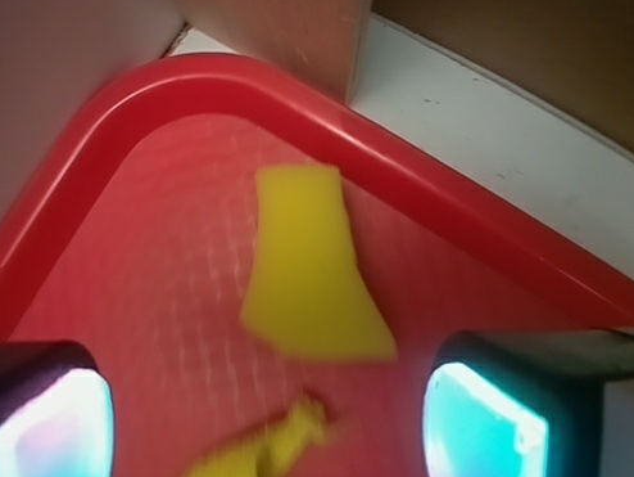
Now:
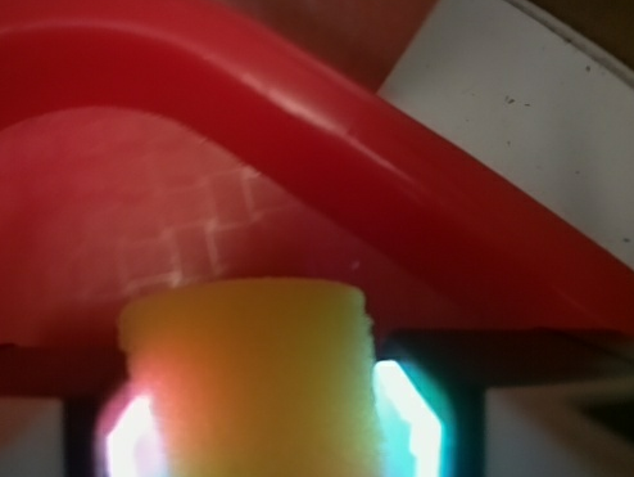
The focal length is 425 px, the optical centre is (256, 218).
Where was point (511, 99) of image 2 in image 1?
[427, 100]
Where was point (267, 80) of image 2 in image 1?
[289, 97]
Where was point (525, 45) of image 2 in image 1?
[436, 69]
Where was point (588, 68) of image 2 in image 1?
[476, 79]
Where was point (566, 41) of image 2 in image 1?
[463, 65]
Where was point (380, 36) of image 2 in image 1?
[339, 76]
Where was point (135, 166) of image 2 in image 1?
[226, 142]
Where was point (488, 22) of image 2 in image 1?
[414, 58]
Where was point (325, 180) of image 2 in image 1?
[319, 144]
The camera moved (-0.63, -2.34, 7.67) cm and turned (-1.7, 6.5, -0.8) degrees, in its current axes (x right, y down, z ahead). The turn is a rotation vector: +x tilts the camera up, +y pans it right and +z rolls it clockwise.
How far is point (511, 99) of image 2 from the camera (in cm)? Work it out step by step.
Match in image 1: (427, 100)
Lens distortion: too large to triangulate
Estimated depth ~ 8.4 cm
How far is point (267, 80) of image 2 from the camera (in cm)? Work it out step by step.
Match in image 1: (289, 97)
Lens distortion: small
Corrected for the turn = (289, 97) rotated by (1.7, -6.5, 0.8) degrees = (243, 84)
Disparity in x = 243 - 267 = -24 px
Pixels from centre = 243 - 256 = -13 px
Depth = (focal length * move right - pixels from centre * move ahead) / disparity = (425 * (-0.63) - (-13) * 7.67) / (-24) = (-267.75 - (-99.71)) / (-24) = -168.04 / (-24) = 7.0 cm
